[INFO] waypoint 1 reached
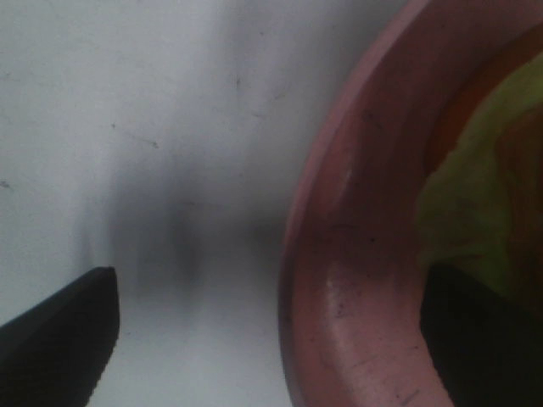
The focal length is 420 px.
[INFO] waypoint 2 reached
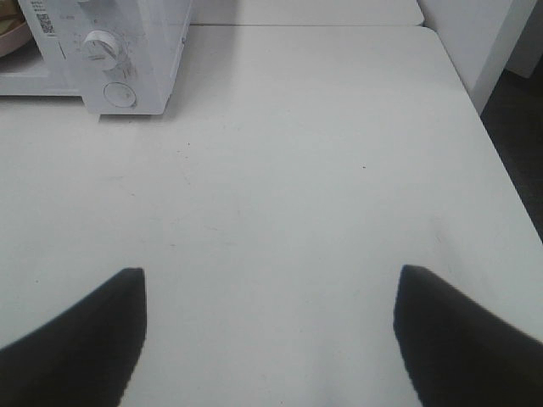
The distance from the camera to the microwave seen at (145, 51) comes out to 17.9 inches.
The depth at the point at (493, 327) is 3.3 inches.
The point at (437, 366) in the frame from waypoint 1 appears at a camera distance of 4.5 inches.
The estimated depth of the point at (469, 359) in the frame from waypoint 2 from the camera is 3.3 inches.
